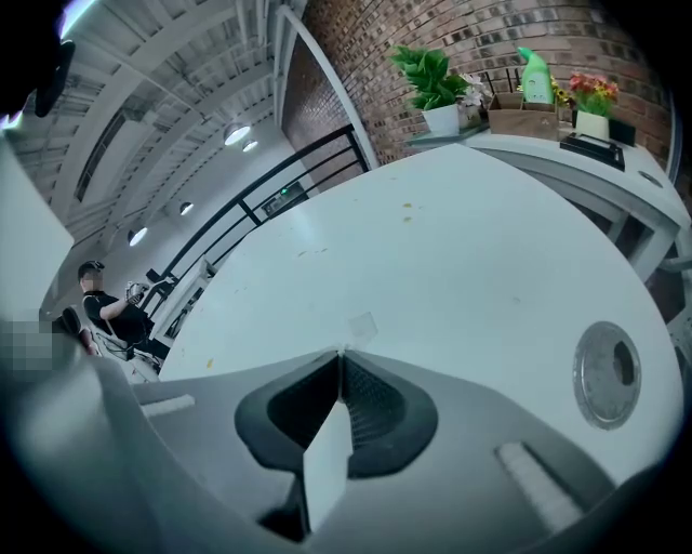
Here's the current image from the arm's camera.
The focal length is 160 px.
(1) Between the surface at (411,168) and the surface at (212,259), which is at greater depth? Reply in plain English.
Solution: The more distant is the surface at (212,259).
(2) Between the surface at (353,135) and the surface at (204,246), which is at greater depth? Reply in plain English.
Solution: The more distant is the surface at (204,246).
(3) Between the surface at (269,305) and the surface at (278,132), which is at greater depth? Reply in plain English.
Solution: The more distant is the surface at (278,132).
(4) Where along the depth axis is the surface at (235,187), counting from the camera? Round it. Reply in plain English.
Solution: 494 centimeters or so.
